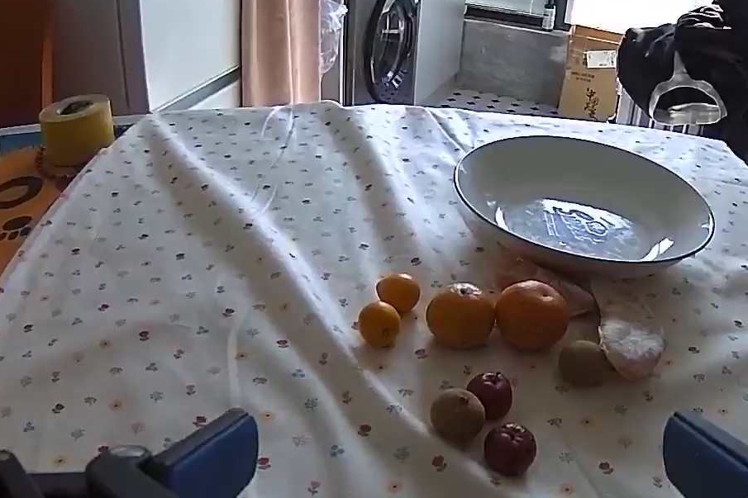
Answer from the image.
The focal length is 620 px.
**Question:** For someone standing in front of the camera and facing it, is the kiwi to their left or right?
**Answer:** Left.

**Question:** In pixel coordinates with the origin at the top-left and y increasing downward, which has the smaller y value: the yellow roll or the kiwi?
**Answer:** The yellow roll.

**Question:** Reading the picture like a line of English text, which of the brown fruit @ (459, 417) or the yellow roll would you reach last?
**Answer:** The brown fruit.

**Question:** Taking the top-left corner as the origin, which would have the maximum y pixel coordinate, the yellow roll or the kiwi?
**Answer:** The kiwi.

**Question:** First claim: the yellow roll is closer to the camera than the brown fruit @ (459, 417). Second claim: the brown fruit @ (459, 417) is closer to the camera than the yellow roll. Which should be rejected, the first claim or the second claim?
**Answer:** The first claim.

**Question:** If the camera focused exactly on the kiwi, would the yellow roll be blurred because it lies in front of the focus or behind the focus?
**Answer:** Behind the focus.

